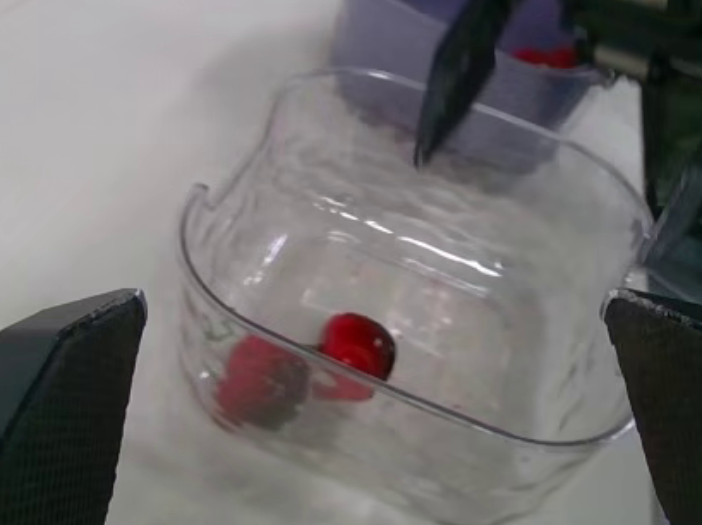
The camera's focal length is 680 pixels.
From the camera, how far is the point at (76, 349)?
7.3 cm
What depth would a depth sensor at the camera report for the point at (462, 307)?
30.9 cm
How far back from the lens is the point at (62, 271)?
26.3 cm
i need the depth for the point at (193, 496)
21.7 cm
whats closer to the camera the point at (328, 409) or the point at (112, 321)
The point at (112, 321)
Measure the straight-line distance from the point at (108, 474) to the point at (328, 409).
13.8 cm
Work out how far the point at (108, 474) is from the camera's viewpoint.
8.1 cm
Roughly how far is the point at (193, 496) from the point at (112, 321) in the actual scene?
15.1 cm
